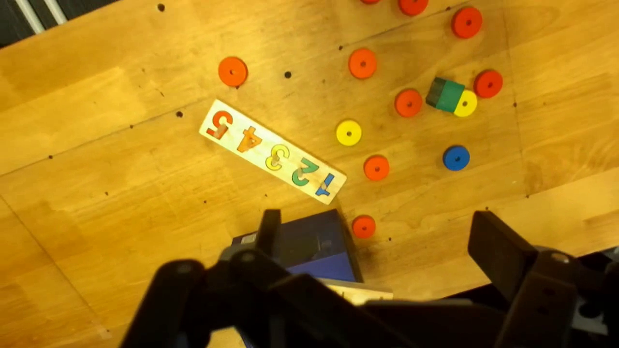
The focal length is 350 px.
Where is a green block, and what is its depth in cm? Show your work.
Position in the image: (454, 88)
Opposite edges: (444, 111), (455, 83)
Span in pixels = sqrt((455 - 444)^2 + (111 - 83)^2) = 30 px
Actual span: about 3.6 cm
Depth = focal length * actual span / span in pixels = 350 * 3.6 / 30 = 42.0 cm
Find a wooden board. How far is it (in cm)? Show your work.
Position in the image: (230, 129)
Opposite edges: (206, 115), (339, 190)
Span in pixels = sqrt((339 - 206)^2 + (190 - 115)^2) = 153 px
Actual span: about 21.5 cm
Depth = focal length * actual span / span in pixels = 350 * 21.5 / 153 = 49.2 cm
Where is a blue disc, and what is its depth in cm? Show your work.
Position in the image: (456, 156)
Opposite edges: (443, 158), (469, 158)
Span in pixels = 469 - 443 = 26 px
Actual span: about 3.9 cm
Depth = focal length * actual span / span in pixels = 350 * 3.9 / 26 = 52.5 cm
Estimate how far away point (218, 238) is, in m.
0.563
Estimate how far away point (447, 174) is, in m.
0.538
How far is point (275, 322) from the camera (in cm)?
9.6
